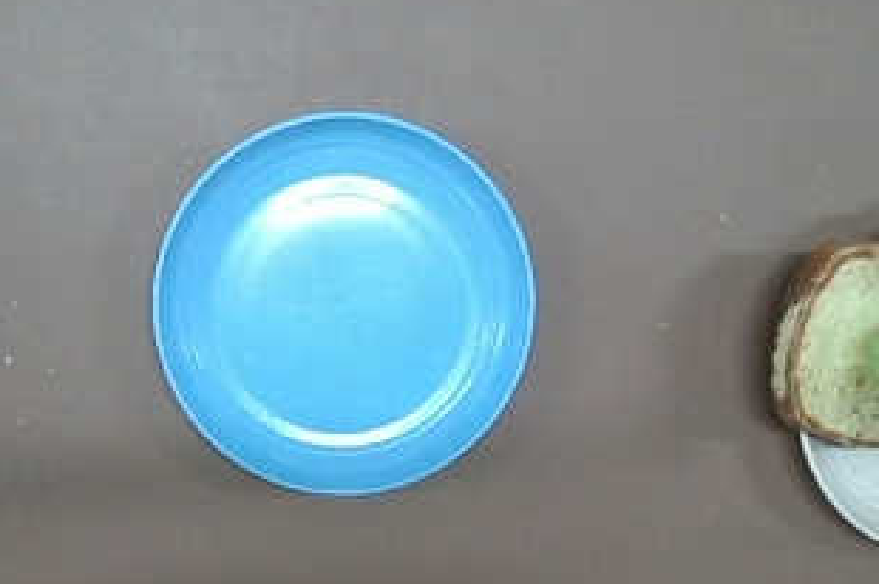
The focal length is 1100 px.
Could you tell me whether the blue plate would fit into a gap 12cm wide?

nope

